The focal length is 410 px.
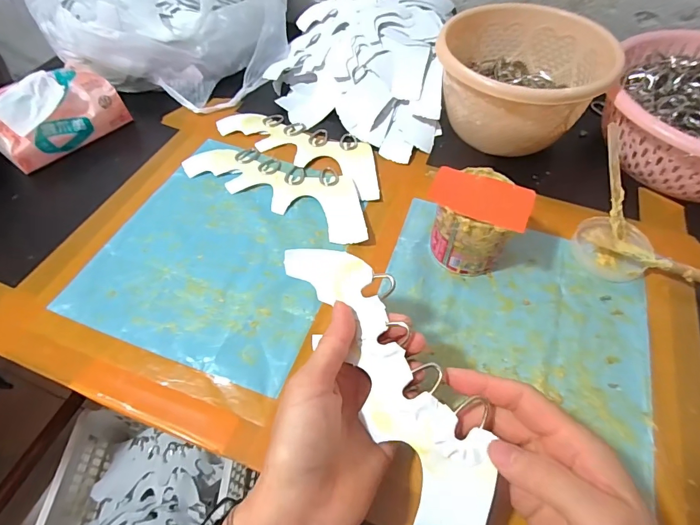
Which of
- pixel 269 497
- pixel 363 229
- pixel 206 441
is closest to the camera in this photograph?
pixel 269 497

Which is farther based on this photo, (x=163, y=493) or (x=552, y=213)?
(x=163, y=493)

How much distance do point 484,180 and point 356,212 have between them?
0.126m

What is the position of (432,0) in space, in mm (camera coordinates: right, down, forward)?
(107, -341, 527)

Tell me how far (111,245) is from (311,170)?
21.4cm

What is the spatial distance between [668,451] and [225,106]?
21.84 inches

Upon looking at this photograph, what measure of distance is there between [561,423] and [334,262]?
0.162 meters

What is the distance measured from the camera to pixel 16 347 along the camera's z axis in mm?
337

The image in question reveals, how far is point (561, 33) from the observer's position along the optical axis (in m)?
0.451

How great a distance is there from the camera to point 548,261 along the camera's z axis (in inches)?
14.79

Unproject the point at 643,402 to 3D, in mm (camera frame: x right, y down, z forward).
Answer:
(219, 105, 303)

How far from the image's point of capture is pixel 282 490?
20.3 centimetres

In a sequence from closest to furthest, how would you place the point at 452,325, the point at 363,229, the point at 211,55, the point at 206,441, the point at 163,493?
the point at 206,441 → the point at 452,325 → the point at 363,229 → the point at 211,55 → the point at 163,493

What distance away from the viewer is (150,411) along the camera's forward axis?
1.004 feet

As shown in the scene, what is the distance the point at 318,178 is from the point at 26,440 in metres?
1.020

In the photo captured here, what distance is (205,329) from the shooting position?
34.2cm

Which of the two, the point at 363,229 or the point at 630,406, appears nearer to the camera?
the point at 630,406

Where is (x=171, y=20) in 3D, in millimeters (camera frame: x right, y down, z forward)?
(-226, -308, 516)

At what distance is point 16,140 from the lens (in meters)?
0.429

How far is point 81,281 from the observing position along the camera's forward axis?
14.59 inches

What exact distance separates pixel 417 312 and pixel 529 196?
13.0cm

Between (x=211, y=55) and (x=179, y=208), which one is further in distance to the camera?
(x=211, y=55)

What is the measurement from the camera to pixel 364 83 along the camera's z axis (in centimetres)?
49.0
